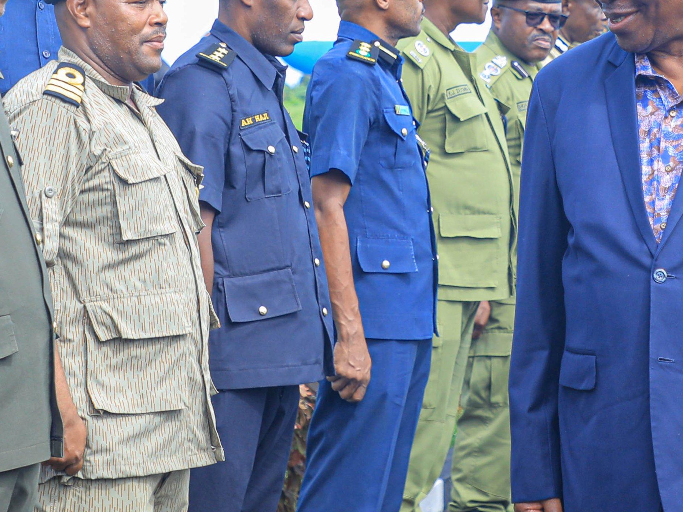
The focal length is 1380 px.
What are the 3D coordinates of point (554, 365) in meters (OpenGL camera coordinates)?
(0.48, -0.25, -3.16)

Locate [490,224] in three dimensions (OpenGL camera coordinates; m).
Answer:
(0.58, 0.12, -5.42)

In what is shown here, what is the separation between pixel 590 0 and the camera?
729 cm

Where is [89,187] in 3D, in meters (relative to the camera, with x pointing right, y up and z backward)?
(-0.61, 0.17, -3.32)

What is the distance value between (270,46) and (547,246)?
1.44 metres

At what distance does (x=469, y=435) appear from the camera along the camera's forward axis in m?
5.81

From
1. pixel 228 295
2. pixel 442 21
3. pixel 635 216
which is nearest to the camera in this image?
pixel 635 216

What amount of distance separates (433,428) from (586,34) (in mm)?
3150

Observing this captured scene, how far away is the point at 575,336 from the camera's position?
302 centimetres

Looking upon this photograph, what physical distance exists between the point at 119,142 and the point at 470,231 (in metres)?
2.26

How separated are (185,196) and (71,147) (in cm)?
38

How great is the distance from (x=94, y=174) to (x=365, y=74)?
1.51 metres

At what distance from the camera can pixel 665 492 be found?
2839 mm

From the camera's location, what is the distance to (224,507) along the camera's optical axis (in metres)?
3.84

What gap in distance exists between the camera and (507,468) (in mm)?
5673

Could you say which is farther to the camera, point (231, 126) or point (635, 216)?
point (231, 126)

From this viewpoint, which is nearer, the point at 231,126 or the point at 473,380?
the point at 231,126

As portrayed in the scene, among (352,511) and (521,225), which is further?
(352,511)

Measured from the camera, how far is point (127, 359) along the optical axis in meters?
3.34

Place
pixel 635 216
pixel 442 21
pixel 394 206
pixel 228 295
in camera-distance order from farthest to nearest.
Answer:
pixel 442 21
pixel 394 206
pixel 228 295
pixel 635 216

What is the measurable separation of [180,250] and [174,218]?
0.08 meters

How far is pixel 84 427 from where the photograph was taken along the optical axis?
3.20 m

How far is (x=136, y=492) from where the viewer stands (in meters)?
3.34
